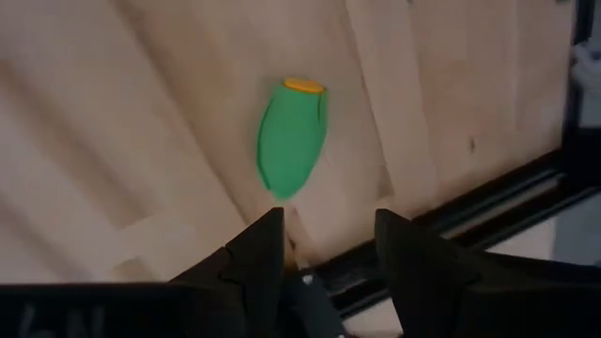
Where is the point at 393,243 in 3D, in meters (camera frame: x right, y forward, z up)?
(0.027, 0.089, -0.021)

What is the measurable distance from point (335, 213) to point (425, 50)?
6.40 inches

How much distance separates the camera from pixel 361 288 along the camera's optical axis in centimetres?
32.5

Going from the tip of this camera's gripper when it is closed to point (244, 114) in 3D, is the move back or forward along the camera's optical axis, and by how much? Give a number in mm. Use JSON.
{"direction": "forward", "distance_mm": 121}

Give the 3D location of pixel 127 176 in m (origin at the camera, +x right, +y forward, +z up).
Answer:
(-0.132, 0.227, -0.003)

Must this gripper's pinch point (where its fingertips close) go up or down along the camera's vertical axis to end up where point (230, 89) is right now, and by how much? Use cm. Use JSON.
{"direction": "up", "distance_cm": 7.9}

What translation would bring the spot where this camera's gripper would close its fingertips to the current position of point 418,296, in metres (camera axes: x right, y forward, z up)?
(0.019, -0.034, -0.012)

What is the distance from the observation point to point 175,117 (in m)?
0.22

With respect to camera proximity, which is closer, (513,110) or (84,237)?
(84,237)

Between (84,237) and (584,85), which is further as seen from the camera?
(584,85)

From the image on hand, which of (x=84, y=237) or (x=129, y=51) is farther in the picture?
(x=84, y=237)

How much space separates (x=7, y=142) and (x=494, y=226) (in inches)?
17.34

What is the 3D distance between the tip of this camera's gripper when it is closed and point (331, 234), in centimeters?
20.0

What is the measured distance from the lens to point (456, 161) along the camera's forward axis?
12.08 inches

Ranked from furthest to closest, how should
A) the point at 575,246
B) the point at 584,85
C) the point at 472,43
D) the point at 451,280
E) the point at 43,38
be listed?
the point at 575,246 > the point at 584,85 > the point at 472,43 > the point at 43,38 > the point at 451,280

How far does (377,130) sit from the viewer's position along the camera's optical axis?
26.7 cm

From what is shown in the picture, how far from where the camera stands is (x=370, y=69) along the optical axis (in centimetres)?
24.0

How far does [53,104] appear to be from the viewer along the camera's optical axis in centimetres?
19.5

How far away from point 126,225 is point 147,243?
2.4 centimetres

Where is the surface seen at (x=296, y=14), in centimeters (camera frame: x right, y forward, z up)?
(-0.4, 21.0, 10.9)

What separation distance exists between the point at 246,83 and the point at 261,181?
0.270 ft

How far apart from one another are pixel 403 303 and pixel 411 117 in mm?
215

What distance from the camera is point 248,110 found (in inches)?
9.04

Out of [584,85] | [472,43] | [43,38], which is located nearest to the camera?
[43,38]

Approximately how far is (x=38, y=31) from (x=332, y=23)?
0.603 ft

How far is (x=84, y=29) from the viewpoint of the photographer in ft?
0.60

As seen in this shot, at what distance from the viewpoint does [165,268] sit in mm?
270
